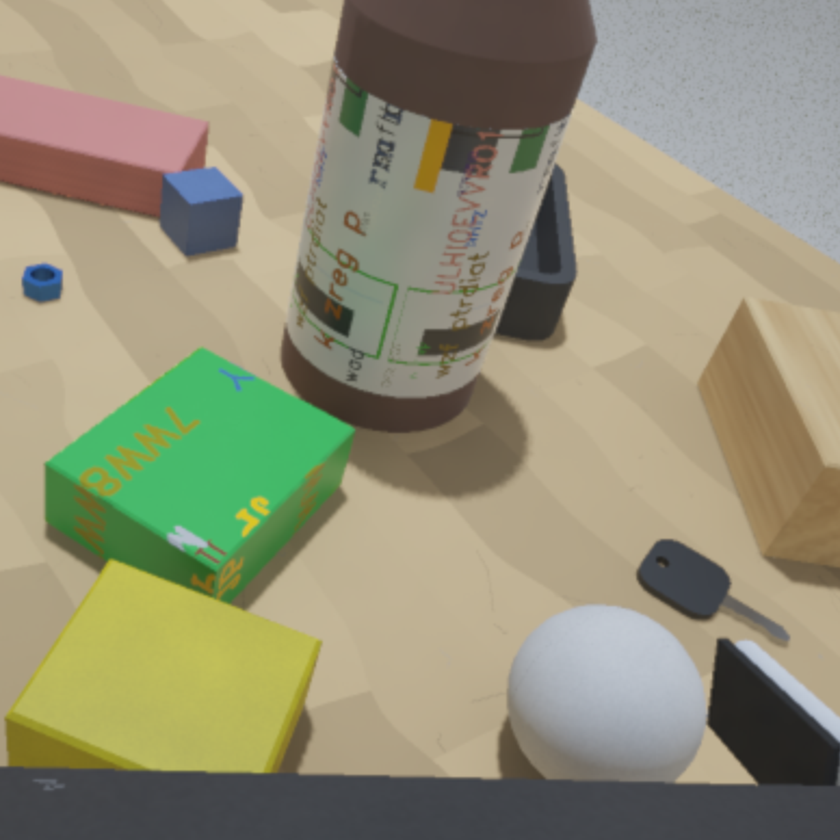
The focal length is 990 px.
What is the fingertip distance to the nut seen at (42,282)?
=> Something like 0.240 metres.
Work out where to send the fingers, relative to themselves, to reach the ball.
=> 0.061 metres right, 0.040 metres down and 0.070 metres forward, gripper frame.
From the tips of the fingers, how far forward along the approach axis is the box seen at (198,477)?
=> Something like 0.129 metres.
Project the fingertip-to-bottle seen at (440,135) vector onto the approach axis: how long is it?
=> 0.139 metres along the approach axis.
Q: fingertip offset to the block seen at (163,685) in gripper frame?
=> Estimate: 0.030 metres left, 0.038 metres down and 0.072 metres forward.
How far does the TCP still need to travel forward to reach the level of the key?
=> The key is 0.145 metres ahead.
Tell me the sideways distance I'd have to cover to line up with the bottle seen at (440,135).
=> Should be 0.035 metres right.
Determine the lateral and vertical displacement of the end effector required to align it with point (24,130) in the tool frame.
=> Move 0.103 metres left and 0.090 metres up to align with point (24,130).
